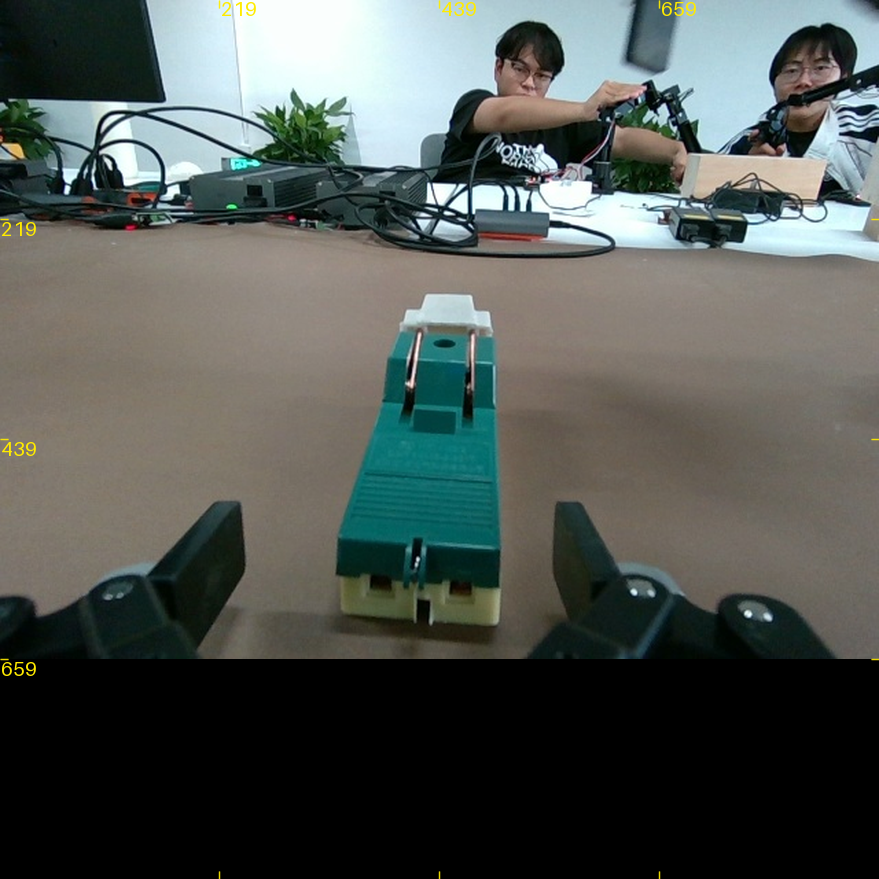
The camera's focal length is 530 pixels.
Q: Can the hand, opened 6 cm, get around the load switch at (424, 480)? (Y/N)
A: Y
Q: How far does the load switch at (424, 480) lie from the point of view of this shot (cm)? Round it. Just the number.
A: 16
